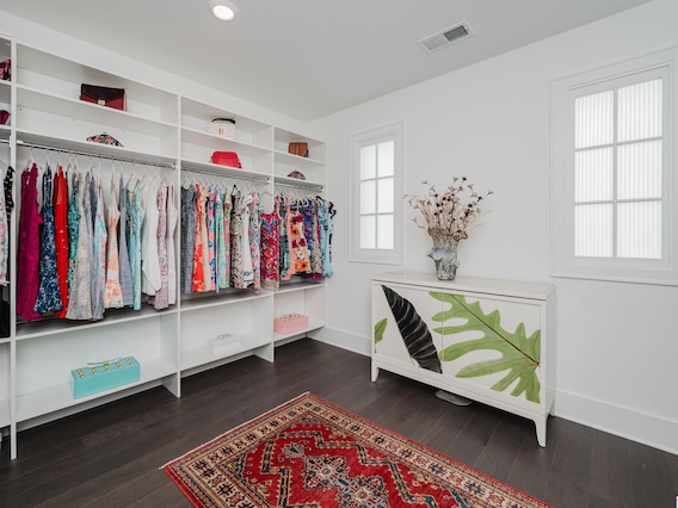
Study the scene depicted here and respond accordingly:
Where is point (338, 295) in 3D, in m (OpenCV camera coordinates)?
(-0.02, 0.47, 3.64)

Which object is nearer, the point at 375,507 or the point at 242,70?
the point at 375,507

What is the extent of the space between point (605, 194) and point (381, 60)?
186 centimetres

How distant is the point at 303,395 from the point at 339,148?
259cm

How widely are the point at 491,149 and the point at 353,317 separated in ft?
6.73

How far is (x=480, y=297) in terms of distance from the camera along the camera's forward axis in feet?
7.05

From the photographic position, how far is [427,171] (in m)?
2.93

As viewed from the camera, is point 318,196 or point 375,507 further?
point 318,196

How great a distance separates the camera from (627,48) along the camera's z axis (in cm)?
205

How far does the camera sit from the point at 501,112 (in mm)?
2528

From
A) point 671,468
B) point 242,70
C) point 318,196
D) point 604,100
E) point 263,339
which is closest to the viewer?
point 671,468

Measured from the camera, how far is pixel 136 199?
217cm

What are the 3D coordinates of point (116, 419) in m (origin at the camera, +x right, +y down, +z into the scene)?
(-1.50, 1.11, 2.07)

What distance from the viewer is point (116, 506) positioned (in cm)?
138

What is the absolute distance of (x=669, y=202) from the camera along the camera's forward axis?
194 centimetres

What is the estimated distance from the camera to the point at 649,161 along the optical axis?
79.4 inches

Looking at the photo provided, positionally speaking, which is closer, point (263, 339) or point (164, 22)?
point (164, 22)

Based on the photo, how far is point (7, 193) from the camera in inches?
64.3

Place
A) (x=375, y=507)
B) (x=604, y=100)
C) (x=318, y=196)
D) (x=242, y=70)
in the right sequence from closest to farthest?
(x=375, y=507)
(x=604, y=100)
(x=242, y=70)
(x=318, y=196)

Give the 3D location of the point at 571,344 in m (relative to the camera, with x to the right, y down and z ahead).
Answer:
(1.57, 0.61, 2.25)

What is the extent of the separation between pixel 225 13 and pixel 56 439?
9.10 feet

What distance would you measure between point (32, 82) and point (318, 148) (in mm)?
2520

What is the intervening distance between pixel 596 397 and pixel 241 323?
9.57ft
